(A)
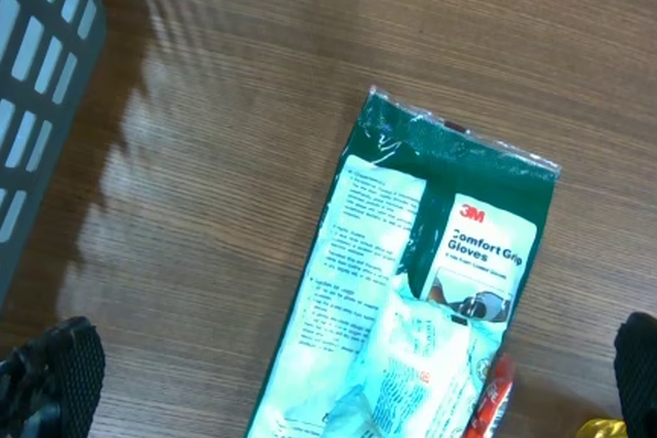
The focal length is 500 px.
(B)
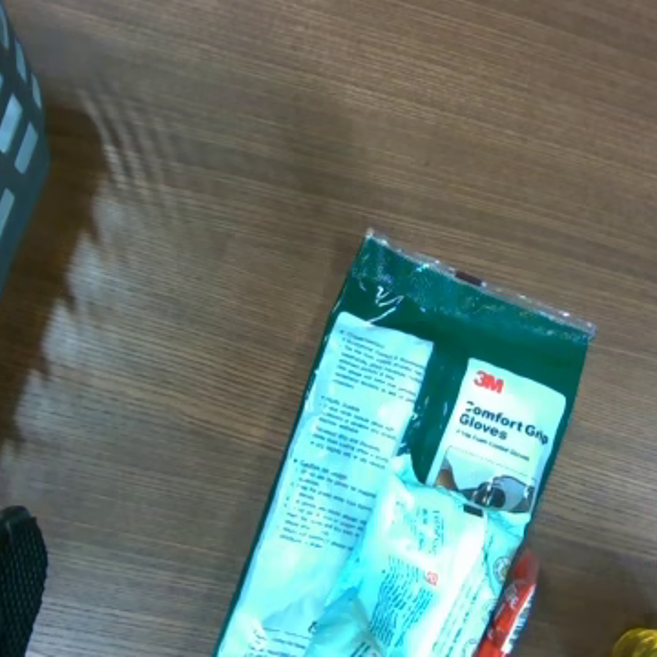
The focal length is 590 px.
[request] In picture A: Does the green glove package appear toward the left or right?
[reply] Right
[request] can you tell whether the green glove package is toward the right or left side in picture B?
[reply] Right
